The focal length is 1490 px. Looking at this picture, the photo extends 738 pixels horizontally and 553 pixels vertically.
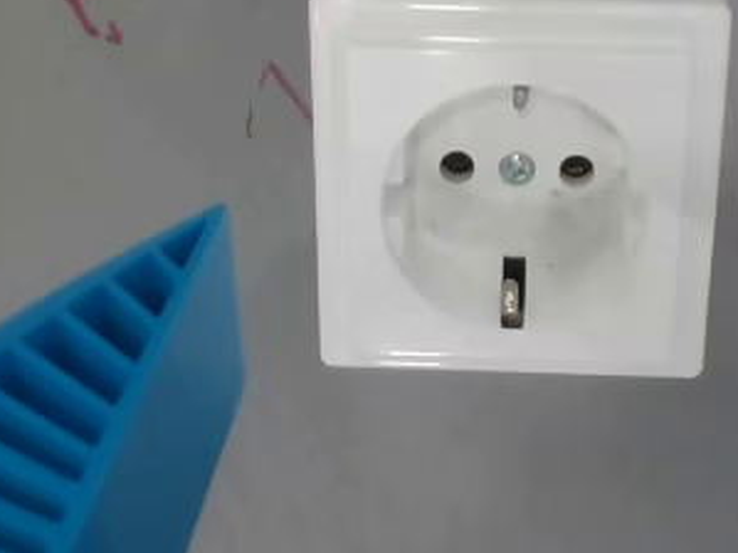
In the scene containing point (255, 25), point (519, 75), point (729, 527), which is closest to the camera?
point (519, 75)

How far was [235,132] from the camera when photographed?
0.27 meters

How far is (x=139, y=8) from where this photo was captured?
0.26 m

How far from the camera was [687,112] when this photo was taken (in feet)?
0.69

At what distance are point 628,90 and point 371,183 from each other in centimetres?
4.0

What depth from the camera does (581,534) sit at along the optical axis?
0.30 metres

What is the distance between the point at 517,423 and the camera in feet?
0.96

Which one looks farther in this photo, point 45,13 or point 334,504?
point 334,504

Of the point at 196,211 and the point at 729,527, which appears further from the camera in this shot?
the point at 729,527

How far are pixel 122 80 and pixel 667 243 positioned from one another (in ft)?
0.34

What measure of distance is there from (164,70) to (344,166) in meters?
0.06

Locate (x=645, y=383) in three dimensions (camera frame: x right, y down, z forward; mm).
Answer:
(53, 21, 286)

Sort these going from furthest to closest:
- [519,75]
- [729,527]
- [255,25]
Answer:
[729,527], [255,25], [519,75]

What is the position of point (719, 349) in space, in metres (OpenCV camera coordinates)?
(0.067, 0.014, 0.281)

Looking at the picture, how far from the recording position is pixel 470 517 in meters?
0.30

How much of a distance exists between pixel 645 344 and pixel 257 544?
0.12m

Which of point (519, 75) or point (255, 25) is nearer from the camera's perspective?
point (519, 75)

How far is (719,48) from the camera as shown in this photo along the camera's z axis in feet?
0.68

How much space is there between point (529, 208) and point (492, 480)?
82mm

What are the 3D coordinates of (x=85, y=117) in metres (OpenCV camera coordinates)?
(-0.050, -0.028, 0.273)

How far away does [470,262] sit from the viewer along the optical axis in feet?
0.77

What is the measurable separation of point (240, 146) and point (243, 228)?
1.6 cm

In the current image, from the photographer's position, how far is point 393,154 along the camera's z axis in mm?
217
